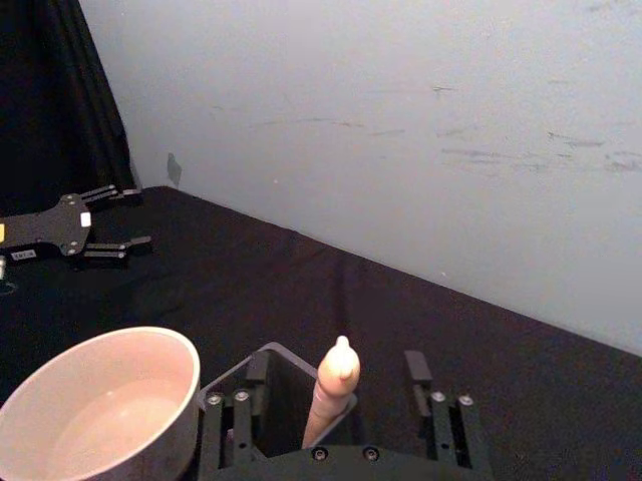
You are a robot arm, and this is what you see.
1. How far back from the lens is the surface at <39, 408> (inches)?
11 in.
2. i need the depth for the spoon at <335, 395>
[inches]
Somewhere near 6 in.
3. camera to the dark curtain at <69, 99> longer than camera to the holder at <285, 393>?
yes
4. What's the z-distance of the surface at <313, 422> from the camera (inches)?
I'd say 7 in.
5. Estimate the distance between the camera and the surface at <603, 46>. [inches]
The camera is 11 in from the surface at <603, 46>.
